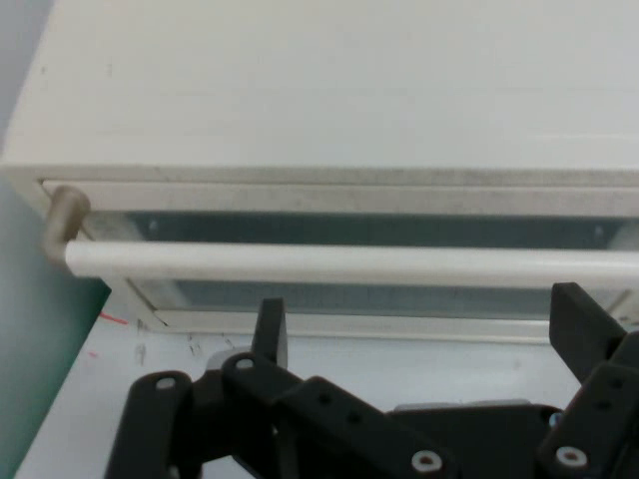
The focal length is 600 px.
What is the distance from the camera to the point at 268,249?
0.332 metres

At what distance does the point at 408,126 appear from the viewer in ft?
1.081

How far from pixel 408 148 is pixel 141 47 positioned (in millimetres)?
179

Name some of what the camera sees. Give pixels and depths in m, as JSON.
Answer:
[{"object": "door handle", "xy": [339, 264], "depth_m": 0.325}]

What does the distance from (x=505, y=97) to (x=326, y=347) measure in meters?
0.335

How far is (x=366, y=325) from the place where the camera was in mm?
555

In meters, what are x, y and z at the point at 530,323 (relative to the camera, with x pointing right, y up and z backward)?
(0.186, -0.075, -0.536)

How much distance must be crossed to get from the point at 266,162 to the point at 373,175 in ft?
0.192

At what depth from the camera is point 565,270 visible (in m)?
0.315

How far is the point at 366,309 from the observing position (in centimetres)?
53.7

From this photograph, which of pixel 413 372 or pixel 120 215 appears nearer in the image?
pixel 120 215

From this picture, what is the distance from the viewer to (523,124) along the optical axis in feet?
1.065

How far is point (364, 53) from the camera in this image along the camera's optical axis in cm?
35.7

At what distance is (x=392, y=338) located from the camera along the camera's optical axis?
1.884 feet

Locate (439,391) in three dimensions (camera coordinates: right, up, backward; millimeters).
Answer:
(112, -144, -570)

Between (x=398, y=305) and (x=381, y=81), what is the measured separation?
242mm

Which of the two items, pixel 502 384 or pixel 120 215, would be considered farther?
pixel 502 384
